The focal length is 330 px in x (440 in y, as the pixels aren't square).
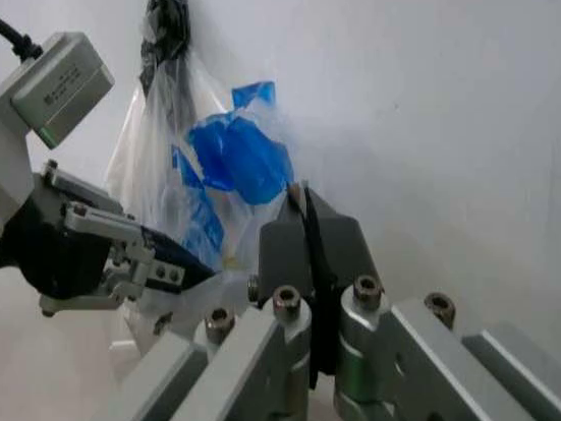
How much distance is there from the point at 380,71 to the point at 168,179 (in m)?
0.248

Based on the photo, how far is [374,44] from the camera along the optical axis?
350 mm

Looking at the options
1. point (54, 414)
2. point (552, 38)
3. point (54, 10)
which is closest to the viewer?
point (552, 38)

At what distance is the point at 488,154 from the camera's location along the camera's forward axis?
0.352 metres

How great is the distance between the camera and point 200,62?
0.365 meters

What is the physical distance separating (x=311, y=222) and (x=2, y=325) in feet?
2.070

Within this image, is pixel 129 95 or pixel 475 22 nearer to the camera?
pixel 475 22

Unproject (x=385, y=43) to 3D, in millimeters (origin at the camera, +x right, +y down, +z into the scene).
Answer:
(110, -132, 348)

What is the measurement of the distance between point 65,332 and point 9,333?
0.114 metres

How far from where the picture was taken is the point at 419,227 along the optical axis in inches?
14.83

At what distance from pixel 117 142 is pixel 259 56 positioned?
187 mm

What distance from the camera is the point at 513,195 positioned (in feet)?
1.166

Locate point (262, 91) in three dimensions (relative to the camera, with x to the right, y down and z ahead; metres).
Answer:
(-0.022, -0.103, 0.377)

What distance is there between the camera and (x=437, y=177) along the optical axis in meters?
0.364

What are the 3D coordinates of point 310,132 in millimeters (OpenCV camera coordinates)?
(33, -67, 377)

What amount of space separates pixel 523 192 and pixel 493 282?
0.261 feet

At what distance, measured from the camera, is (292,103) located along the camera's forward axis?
1.230 feet

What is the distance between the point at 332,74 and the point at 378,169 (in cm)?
9.4

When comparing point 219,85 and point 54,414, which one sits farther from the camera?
point 54,414

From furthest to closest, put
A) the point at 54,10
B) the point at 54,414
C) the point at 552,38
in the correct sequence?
the point at 54,414 > the point at 54,10 > the point at 552,38

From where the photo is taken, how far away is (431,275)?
385 millimetres

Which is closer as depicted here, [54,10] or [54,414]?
[54,10]

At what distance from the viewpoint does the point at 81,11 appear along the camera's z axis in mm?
396
